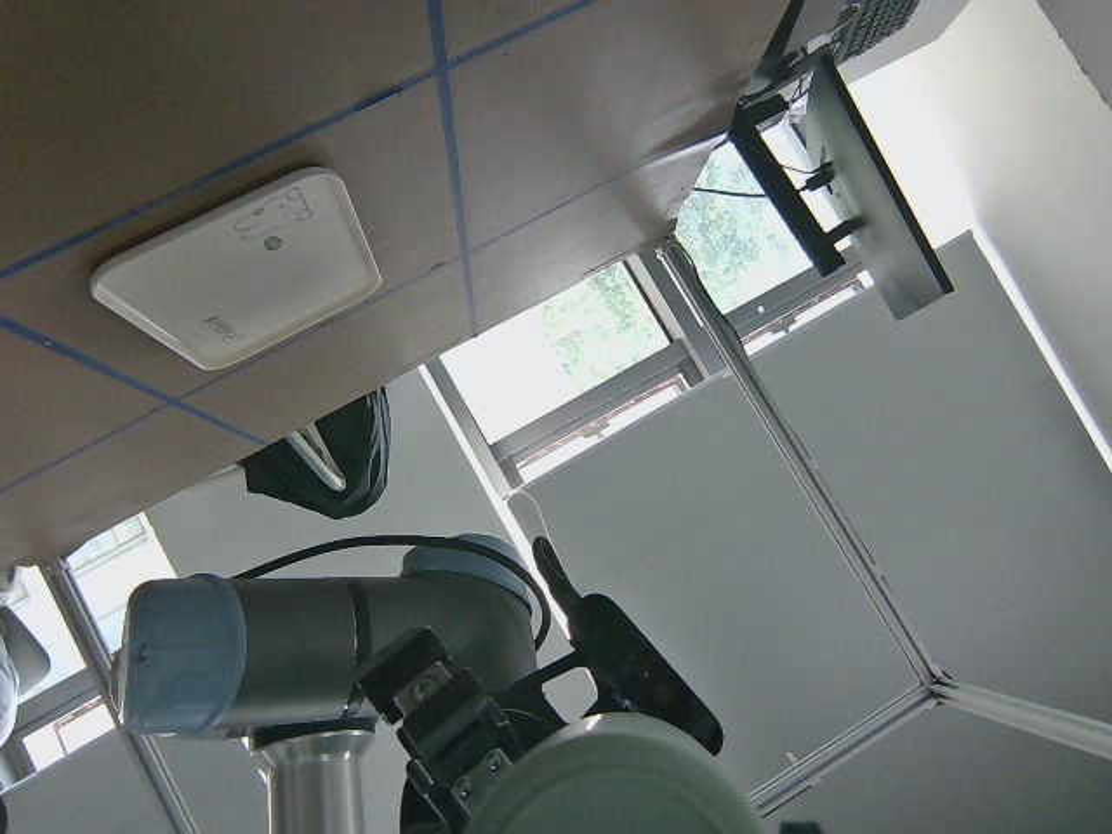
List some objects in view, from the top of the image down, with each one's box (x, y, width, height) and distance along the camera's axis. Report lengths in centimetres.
black computer monitor: [803, 54, 149, 266], 105.5 cm
white plastic tray: [92, 169, 290, 201], 77.4 cm

